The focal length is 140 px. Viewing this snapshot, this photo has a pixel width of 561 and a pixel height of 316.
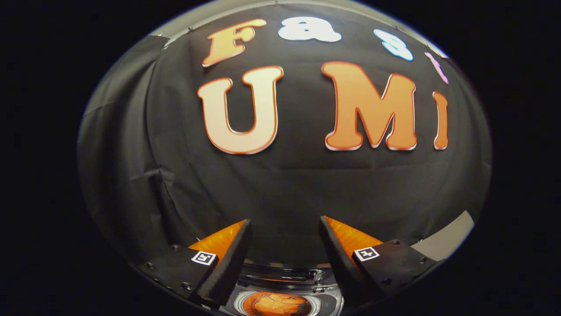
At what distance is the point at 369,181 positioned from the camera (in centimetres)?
42.8

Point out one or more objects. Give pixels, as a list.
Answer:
- small washing machine (284, 289)

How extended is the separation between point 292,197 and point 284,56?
1.826 feet

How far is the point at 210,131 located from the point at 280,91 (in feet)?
0.96

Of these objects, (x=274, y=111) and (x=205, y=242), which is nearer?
(x=205, y=242)

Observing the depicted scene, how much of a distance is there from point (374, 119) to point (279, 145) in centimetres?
32.4

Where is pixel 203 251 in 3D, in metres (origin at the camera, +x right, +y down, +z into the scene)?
(-0.059, 0.075, 0.066)

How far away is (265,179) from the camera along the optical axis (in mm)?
481

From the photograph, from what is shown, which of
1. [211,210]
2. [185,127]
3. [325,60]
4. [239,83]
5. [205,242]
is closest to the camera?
[205,242]

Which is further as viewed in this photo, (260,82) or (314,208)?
(314,208)

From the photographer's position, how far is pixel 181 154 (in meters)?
0.53

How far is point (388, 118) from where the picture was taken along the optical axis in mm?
348

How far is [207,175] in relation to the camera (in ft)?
1.74

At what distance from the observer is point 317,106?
0.38 meters

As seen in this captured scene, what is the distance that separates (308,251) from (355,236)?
2.075ft

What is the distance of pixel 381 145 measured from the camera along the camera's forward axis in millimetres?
384

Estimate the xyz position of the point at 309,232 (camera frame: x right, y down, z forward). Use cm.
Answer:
(10.3, 34.6, 51.5)

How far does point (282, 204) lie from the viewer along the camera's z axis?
501mm
